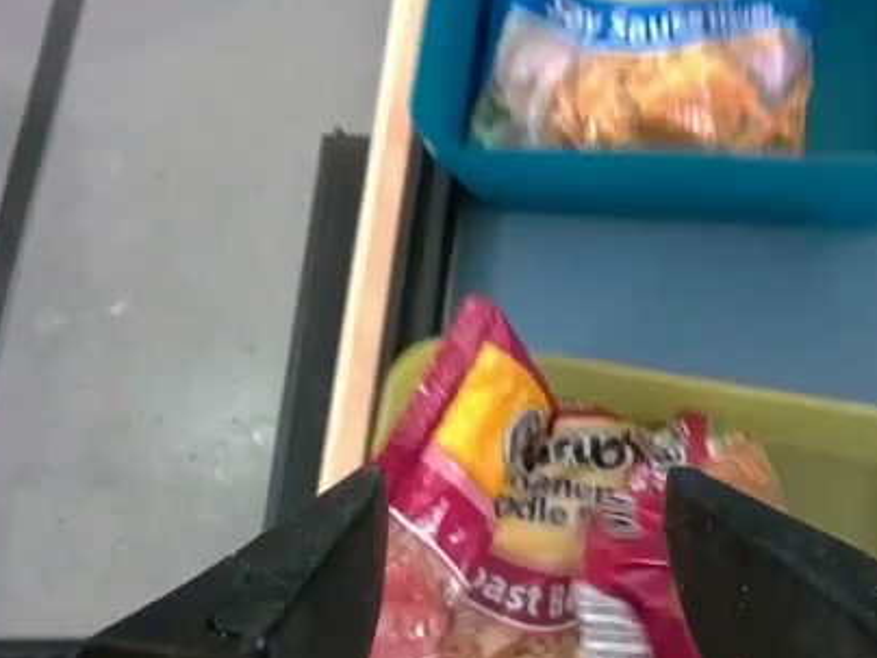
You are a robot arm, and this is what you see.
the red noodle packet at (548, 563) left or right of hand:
right
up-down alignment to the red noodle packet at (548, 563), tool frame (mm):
down by 68
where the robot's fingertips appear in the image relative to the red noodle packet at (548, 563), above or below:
above
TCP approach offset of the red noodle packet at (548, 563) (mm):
79
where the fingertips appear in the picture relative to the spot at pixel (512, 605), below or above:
above
